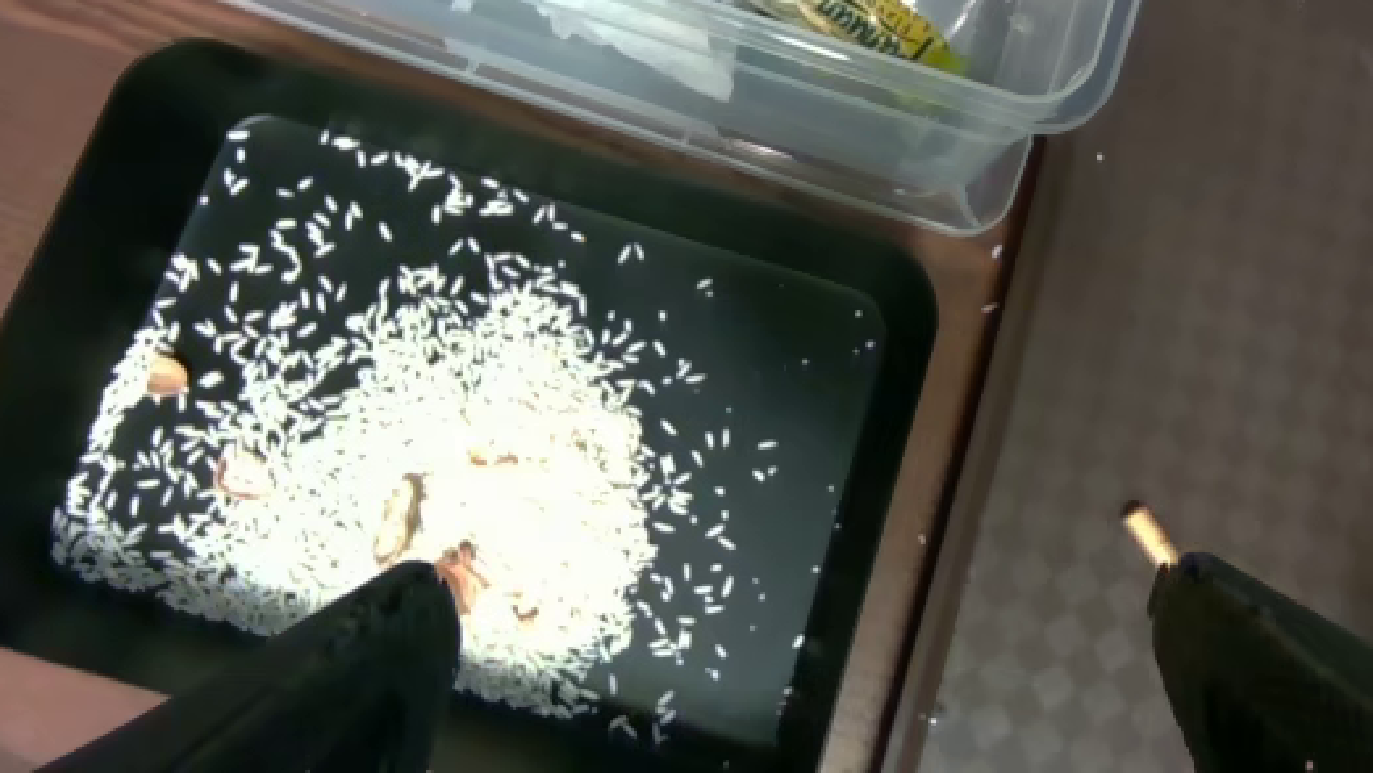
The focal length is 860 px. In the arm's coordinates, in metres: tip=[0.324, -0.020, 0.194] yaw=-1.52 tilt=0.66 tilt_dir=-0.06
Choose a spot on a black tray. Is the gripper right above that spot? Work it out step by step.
Black tray: at (835, 287)
Where the gripper would land: (746, 517)
Offset right in the image ≈ 0.030 m
Offset up in the image ≈ 0.081 m
Image right, in the arm's axes = (cos(yaw), sin(yaw)) = (cos(-1.52), sin(-1.52)) = (0.051, -0.999)
Image up, in the arm's axes = (-sin(yaw), cos(yaw)) = (0.999, 0.051)
Move = offset right × image right + offset up × image up = 0.030 × (0.051, -0.999) + 0.081 × (0.999, 0.051) = (0.082, -0.026) m
Target = tip + move = (0.324, -0.020) + (0.082, -0.026) = (0.406, -0.046) m
Length of the move = √(0.082² + (-0.026)²) = 0.086 m
Lined up (within 0.02 m)? 0.086 ≥ 0.02, so no
